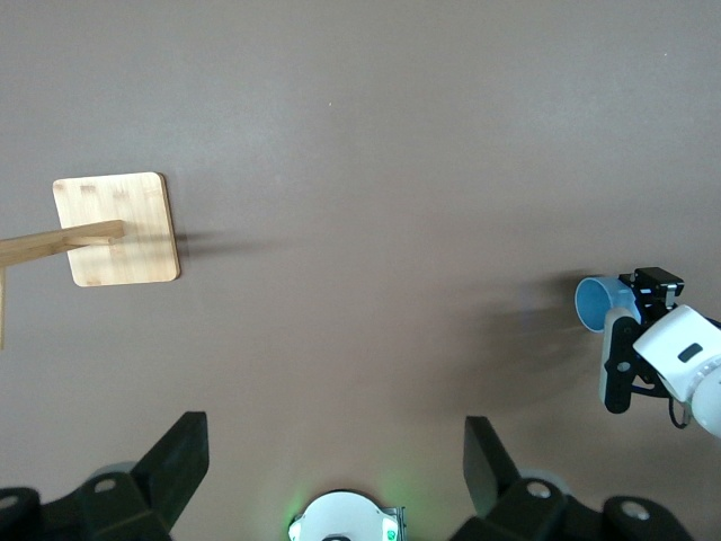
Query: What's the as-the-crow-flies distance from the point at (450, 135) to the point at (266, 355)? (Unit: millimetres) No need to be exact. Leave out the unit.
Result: 431
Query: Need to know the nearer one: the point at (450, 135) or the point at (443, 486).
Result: point at (450, 135)
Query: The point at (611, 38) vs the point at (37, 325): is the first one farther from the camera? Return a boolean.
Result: False
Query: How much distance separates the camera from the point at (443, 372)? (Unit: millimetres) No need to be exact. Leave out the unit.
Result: 692
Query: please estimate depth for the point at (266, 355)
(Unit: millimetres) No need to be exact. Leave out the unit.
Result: 691
